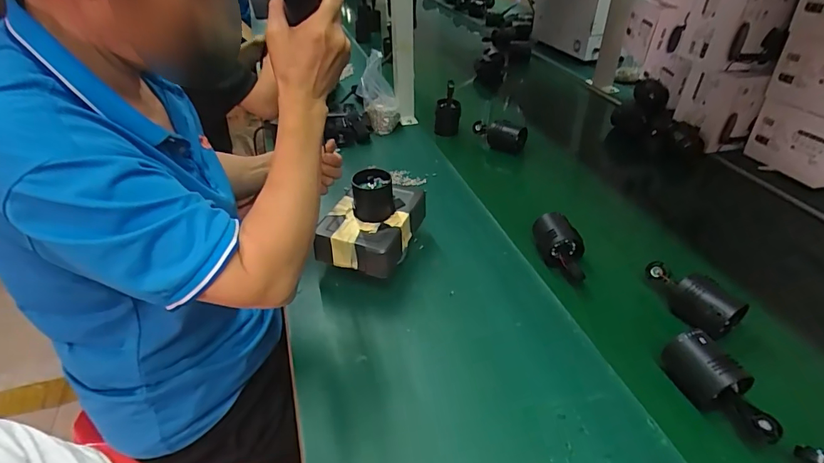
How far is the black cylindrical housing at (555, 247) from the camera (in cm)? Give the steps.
Endpoints: (538, 217), (581, 282)
Physical size ~ 11.3 cm
Size in the image = sqrt((581 - 538)**2 + (282 - 217)**2) = 78 px
Focal length ~ 450 px
Distance from the camera = focal length * physical size / size in the image = 450 * 11.3 / 78 = 65.2 cm
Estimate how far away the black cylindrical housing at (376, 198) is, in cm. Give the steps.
Endpoints: (373, 167), (373, 223)
Physical size ~ 7.6 cm
Size in the image = 223 - 167 = 56 px
Distance from the camera = focal length * physical size / size in the image = 450 * 7.6 / 56 = 61.1 cm
